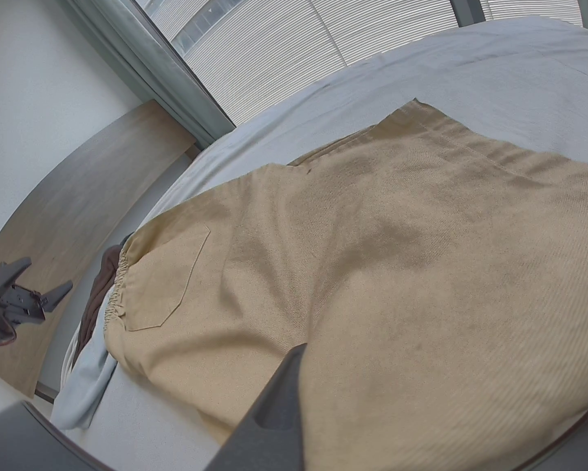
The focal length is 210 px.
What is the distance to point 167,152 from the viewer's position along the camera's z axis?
3.404 feet

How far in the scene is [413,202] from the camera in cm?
10.8

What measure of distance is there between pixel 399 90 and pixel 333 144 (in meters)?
0.16

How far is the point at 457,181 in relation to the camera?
0.353 feet

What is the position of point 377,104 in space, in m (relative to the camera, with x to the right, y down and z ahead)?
(0.117, -0.189, 0.259)

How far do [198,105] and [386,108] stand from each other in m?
1.16

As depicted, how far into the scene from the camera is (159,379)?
0.369 feet

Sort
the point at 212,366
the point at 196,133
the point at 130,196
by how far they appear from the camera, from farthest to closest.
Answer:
1. the point at 196,133
2. the point at 130,196
3. the point at 212,366

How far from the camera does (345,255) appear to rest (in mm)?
111

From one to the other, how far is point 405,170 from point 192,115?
1313mm

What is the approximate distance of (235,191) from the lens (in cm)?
24.8

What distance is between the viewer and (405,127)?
0.554 ft

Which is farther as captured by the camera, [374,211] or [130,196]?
[130,196]

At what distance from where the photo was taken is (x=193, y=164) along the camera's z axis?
1.04m

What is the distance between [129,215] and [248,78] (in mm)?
907

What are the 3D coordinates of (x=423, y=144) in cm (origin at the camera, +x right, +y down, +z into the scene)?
(10.2, -7.3, 14.1)

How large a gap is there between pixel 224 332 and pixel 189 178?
0.87 meters

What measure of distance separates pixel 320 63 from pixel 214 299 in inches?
44.64

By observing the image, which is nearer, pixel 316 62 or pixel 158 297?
pixel 158 297

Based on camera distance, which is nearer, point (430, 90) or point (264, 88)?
point (430, 90)

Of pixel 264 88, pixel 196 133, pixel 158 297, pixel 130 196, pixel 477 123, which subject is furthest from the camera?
pixel 196 133

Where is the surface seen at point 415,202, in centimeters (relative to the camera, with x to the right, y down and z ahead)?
(6.9, -1.9, 10.7)

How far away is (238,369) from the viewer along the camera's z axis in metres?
0.10
